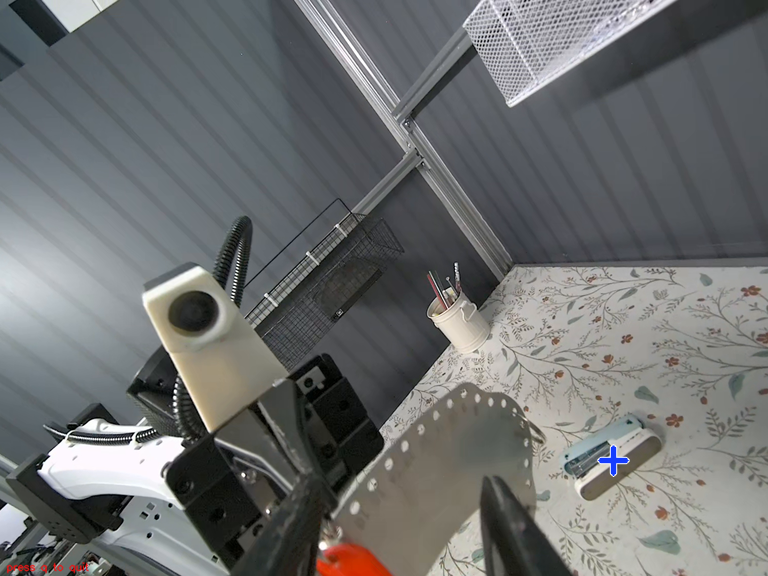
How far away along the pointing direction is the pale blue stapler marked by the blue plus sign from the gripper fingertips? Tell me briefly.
199 mm in the pointing direction.
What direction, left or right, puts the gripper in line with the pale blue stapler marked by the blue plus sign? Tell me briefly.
Should be right.
